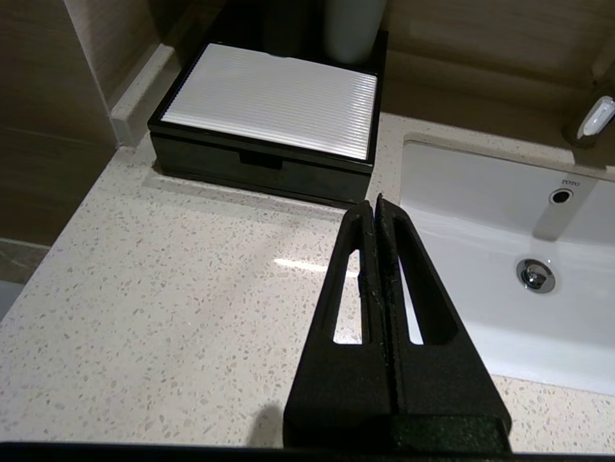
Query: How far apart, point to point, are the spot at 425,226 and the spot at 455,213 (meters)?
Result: Around 0.051 m
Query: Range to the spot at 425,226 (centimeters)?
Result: Around 62.3 cm
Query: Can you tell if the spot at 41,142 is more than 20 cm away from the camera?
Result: Yes
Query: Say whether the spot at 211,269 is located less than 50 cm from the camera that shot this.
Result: Yes
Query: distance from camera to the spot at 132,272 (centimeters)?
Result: Around 38.9 cm
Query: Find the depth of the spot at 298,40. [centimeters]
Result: Around 48.1 cm
